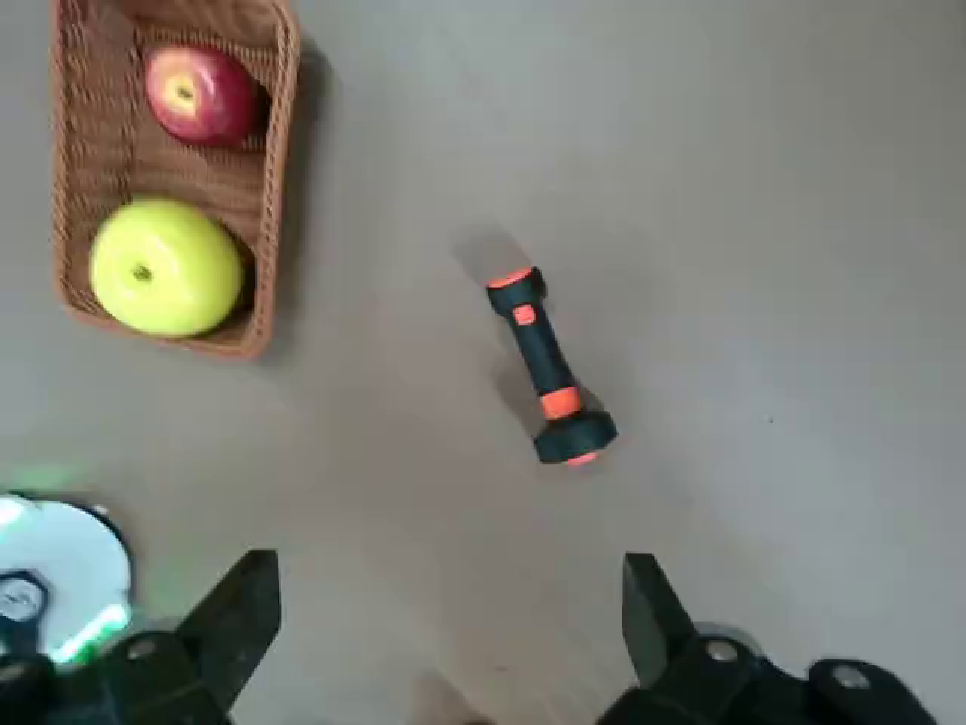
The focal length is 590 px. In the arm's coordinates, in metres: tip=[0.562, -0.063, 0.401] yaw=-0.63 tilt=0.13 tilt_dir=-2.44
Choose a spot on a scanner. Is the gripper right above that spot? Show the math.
Scanner: at (544, 370)
Going straight down, the gripper lands at: (497, 315)
Gap right in the image ≈ 0.041 m
Gap up in the image ≈ -0.036 m
Image right, in the arm's axes = (cos(yaw), sin(yaw)) = (cos(-0.63), sin(-0.63)) = (0.808, -0.589)
Image up, in the arm's axes = (-sin(yaw), cos(yaw)) = (0.589, 0.808)
Move = gap right × image right + gap up × image up = 0.041 × (0.808, -0.589) + (-0.036) × (0.589, 0.808) = (0.012, -0.053) m
New position = tip + move = (0.562, -0.063) + (0.012, -0.053) = (0.574, -0.116) m
Length of the move = √(0.012² + (-0.053)²) = 0.054 m
Lined up (within 0.02 m)? 0.054 ≥ 0.02, so no
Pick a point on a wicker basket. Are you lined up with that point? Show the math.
Wicker basket: at (267, 197)
Going straight down, the gripper lands at: (497, 315)
Gap right in the image ≈ -0.182 m
Gap up in the image ≈ 0.106 m
Image right, in the arm's axes = (cos(yaw), sin(yaw)) = (cos(-0.63), sin(-0.63)) = (0.808, -0.589)
Image up, in the arm's axes = (-sin(yaw), cos(yaw)) = (0.589, 0.808)
Move = gap right × image right + gap up × image up = -0.182 × (0.808, -0.589) + 0.106 × (0.589, 0.808) = (-0.085, 0.193) m
New position = tip + move = (0.562, -0.063) + (-0.085, 0.193) = (0.477, 0.130) m
Length of the move = √((-0.085)² + 0.193²) = 0.211 m
Lined up (within 0.02 m)? 0.211 ≥ 0.02, so no
